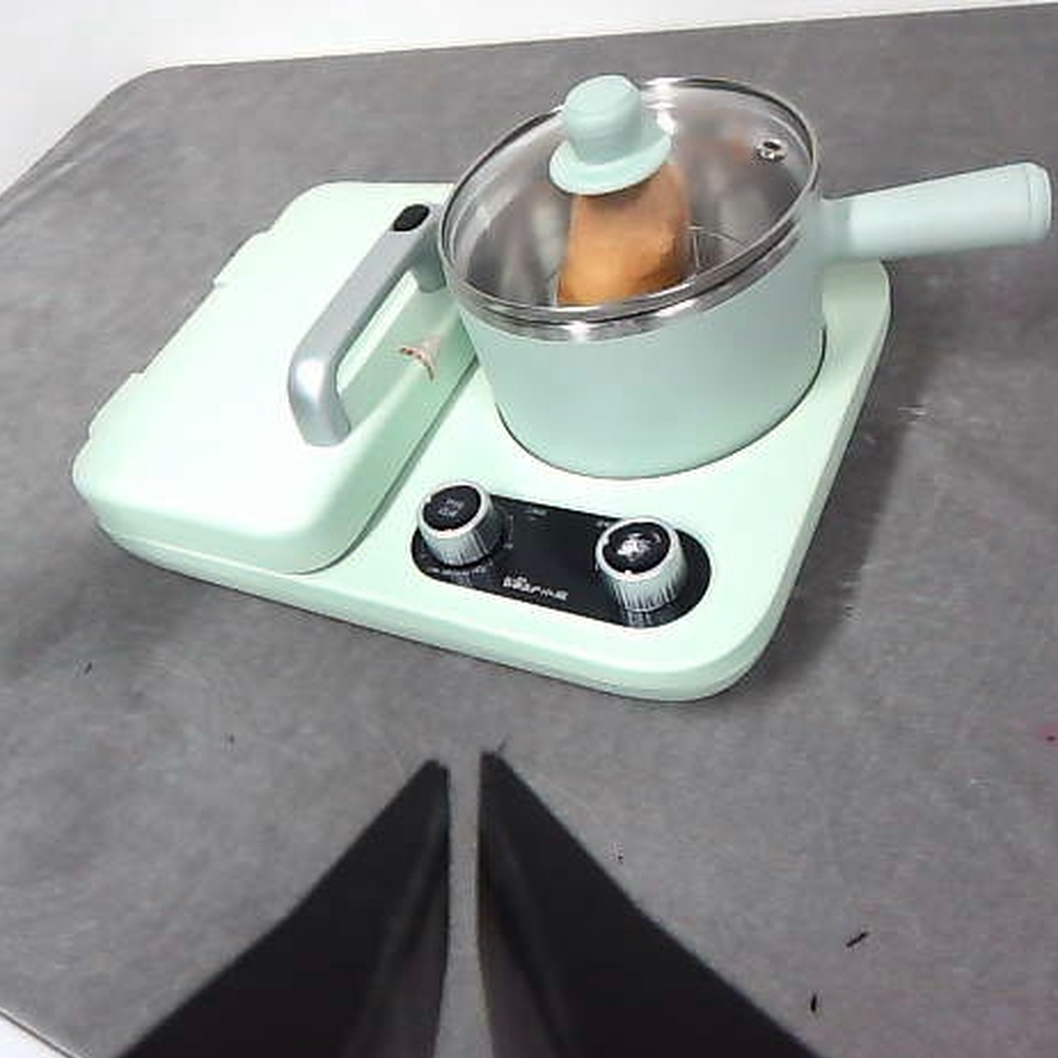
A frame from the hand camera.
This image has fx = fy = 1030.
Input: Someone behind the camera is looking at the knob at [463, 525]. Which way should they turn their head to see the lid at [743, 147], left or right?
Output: Right.
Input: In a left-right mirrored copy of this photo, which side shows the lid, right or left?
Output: Left.
